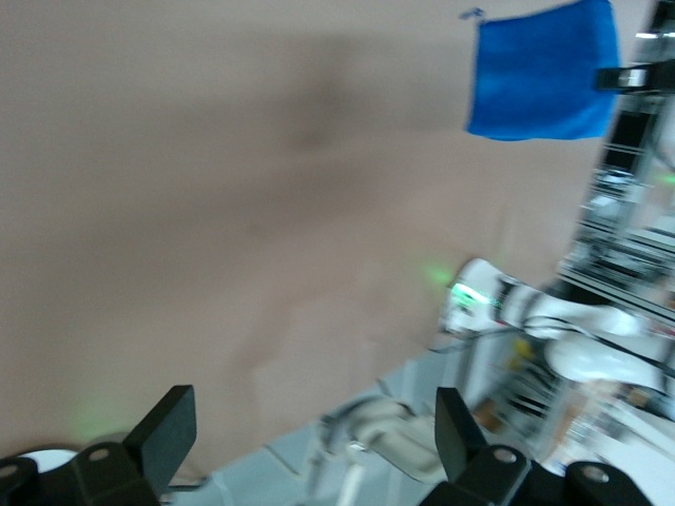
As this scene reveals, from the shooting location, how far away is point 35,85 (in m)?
0.431

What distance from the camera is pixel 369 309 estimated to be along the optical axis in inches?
36.59

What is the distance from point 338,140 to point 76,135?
385 millimetres

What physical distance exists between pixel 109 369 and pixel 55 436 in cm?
11.8

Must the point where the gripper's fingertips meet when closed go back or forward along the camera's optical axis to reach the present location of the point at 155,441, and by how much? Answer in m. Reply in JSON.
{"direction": "back", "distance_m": 0.044}

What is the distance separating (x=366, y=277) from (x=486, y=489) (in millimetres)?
790

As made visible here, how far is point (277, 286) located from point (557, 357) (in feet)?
2.188

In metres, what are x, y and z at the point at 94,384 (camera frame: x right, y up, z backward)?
(-0.360, -0.185, -0.592)

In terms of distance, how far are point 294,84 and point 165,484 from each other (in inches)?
23.25

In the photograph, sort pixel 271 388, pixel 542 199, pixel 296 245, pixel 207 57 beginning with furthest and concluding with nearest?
pixel 542 199 > pixel 271 388 > pixel 296 245 > pixel 207 57

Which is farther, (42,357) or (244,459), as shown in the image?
(244,459)

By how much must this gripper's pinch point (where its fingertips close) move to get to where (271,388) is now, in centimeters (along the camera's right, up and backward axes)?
(-13.0, -20.3, -66.2)

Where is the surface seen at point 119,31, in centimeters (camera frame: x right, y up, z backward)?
(-25.0, 25.7, -45.9)

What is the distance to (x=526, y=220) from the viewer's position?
1256 millimetres

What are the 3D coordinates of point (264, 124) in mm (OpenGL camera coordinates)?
(-114, 198, -609)

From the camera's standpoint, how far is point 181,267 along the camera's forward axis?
0.611 metres

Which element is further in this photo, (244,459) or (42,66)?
(244,459)

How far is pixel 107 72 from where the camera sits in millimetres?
466

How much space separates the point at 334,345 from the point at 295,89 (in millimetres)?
533

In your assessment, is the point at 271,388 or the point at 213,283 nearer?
the point at 213,283

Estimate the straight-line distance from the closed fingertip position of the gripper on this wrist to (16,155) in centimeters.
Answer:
47.6

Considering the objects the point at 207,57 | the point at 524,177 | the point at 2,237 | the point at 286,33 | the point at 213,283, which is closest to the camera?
the point at 2,237

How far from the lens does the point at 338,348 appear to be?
910 millimetres

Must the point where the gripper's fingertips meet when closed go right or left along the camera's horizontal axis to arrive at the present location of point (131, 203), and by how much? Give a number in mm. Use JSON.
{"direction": "left", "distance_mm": 265}

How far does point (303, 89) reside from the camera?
2.058 feet

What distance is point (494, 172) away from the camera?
104.1cm

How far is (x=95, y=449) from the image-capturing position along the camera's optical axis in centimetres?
10.7
